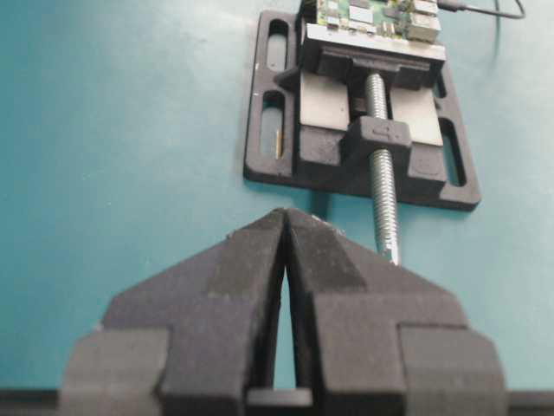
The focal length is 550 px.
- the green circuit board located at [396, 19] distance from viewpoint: 0.421 m.
